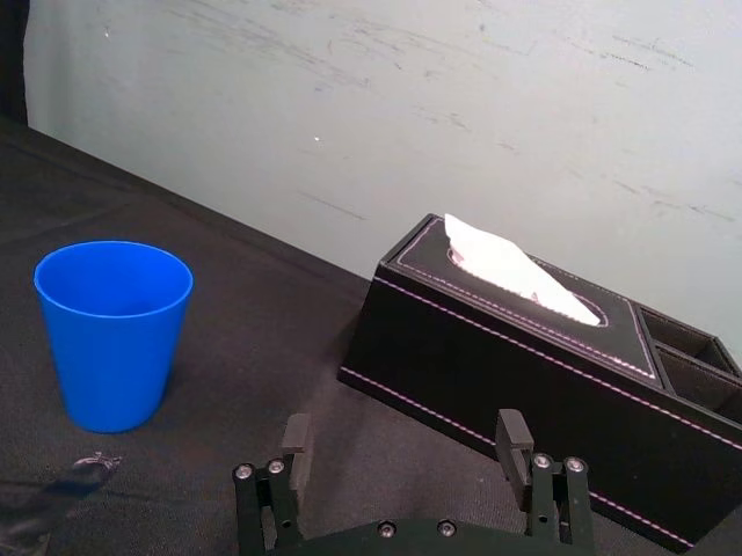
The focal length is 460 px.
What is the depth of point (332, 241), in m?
0.738
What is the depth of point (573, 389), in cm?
25.7
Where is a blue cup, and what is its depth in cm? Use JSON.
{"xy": [114, 295], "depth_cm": 24.1}
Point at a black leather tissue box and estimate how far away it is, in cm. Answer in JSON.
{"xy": [634, 394], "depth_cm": 24.5}
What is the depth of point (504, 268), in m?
0.301
